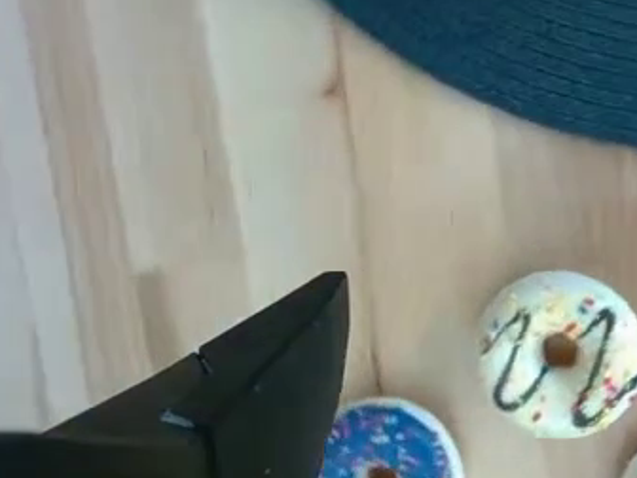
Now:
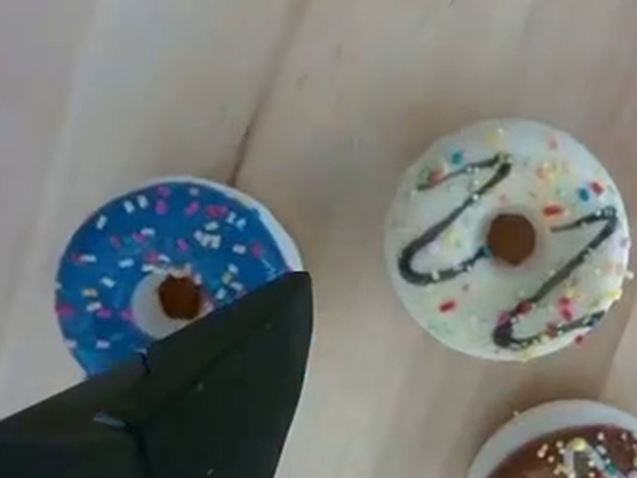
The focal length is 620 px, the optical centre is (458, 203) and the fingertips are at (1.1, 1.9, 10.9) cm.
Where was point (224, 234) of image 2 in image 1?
[387, 431]
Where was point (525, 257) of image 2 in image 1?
[575, 358]
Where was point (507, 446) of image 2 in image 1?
out of view
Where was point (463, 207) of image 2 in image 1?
[514, 352]
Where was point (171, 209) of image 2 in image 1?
[352, 430]
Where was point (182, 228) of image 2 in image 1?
[363, 438]
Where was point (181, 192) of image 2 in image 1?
[353, 416]
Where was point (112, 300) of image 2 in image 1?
out of view
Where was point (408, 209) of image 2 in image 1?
[483, 369]
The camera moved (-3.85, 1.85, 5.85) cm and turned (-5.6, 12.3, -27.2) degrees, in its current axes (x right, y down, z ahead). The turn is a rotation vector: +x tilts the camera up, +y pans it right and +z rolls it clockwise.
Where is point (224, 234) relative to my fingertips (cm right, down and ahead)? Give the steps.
Same point in image 1: (387, 431)
Lens distortion: small
Without the rotation = (387, 431) rotated by (5.6, -12.3, 27.2) degrees = (167, 288)
Shift in x = 167 - 224 = -57 px
Pixels from centre = 167 - 458 = -291 px
Depth = (focal length · move right - pixels from centre · move ahead) / shift = (620 · (-3.85) - (-291) · 5.85) / (-57) = (-2387 - (-1702.35)) / (-57) = -684.65 / (-57) = 12.0 cm
Right of the camera = (x - centre x) · depth / focal length = (224 - 458) · 12.0 / 620 = -4.5 cm
Down from the camera = (y - centre y) · depth / focal length = (234 - 203) · 12.0 / 620 = 0.6 cm
From the fingertips = (right, down, depth) - fingertips = (-4.5, 0.6, 12.0) - (1.1, 1.9, 10.9) = (-5.6, -1.3, 1.1) cm
Between the fingers? no
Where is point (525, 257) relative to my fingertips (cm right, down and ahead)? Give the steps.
Same point in image 1: (575, 358)
Lens distortion: small
Without the rotation = (575, 358) rotated by (5.6, -12.3, 27.2) degrees = (377, 301)
Shift in x = 377 - 525 = -148 px
Pixels from centre = 377 - 458 = -81 px
Depth = (focal length · move right - pixels from centre · move ahead) / shift = (620 · (-3.85) - (-81) · 5.85) / (-148) = (-2387 - (-473.85)) / (-148) = -1913.15 / (-148) = 12.9 cm
Right of the camera = (x - centre x) · depth / focal length = (525 - 458) · 12.9 / 620 = 1.4 cm
Down from the camera = (y - centre y) · depth / focal length = (257 - 203) · 12.9 / 620 = 1.1 cm
From the fingertips = (right, down, depth) - fingertips = (1.4, 1.1, 12.9) - (1.1, 1.9, 10.9) = (0.3, -0.8, 2.0) cm
Between the fingers? no
